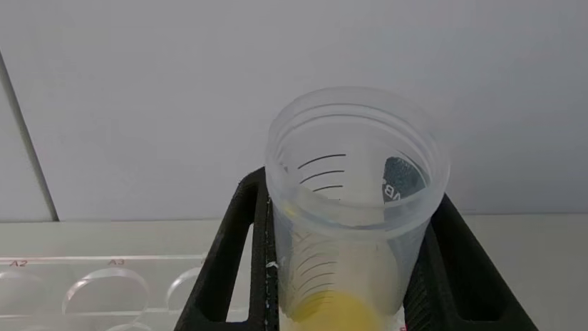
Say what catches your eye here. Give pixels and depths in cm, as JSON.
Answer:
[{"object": "rack", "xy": [16, 293], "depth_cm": 21.3}]

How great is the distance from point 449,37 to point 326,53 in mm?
66

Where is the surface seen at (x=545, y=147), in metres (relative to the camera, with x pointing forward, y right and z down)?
(0.300, 0.163, -0.012)

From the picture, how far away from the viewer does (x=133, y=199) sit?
0.961 feet

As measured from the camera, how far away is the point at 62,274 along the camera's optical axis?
231mm

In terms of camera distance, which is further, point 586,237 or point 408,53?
point 586,237

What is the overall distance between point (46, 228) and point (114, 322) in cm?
10.1

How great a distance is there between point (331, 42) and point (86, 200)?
0.585 feet

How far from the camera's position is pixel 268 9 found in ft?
0.76

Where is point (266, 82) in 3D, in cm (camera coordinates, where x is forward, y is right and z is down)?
(25.4, -1.5, -4.4)

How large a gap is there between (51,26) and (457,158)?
0.787ft

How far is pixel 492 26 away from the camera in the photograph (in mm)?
248

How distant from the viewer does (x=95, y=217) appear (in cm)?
30.0

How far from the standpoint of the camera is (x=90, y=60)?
0.24 metres

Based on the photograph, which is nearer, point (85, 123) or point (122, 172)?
point (85, 123)

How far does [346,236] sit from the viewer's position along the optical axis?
8.5 cm

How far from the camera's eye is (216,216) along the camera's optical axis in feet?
1.01

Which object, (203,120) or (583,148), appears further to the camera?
(583,148)
